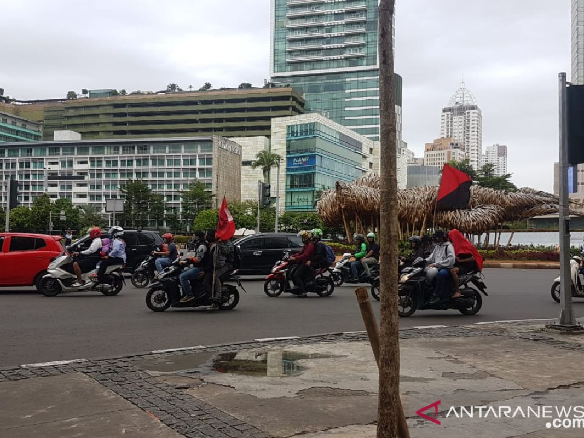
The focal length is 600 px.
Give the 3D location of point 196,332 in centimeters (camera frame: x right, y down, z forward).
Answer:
(-145, 173, 910)

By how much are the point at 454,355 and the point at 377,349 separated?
13.7 feet

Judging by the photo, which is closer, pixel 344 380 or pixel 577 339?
pixel 344 380

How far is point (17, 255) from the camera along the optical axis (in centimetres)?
1449

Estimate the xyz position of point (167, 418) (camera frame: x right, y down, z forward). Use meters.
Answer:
(-0.97, 1.55, 4.64)

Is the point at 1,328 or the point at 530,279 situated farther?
the point at 530,279

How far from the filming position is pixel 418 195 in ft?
105

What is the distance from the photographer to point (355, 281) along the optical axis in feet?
57.7

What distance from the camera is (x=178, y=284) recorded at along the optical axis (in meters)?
11.5

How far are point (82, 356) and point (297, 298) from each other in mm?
8193

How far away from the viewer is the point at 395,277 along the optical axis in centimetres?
335

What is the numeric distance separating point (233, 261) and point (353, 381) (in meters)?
5.99

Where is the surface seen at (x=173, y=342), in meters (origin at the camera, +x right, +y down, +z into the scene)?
(-1.63, 1.69, 8.18)

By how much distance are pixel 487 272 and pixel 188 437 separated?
2213 cm

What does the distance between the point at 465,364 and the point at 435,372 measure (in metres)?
0.59

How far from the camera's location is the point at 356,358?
7.02 metres

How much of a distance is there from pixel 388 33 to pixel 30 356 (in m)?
5.79

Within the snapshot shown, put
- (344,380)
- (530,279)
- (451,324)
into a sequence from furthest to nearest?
1. (530,279)
2. (451,324)
3. (344,380)

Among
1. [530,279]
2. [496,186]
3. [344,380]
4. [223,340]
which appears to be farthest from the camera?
[496,186]

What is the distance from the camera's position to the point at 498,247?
3439cm

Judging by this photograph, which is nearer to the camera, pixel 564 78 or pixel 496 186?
pixel 564 78

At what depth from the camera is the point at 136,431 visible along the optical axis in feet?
14.2

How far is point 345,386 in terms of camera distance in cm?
573
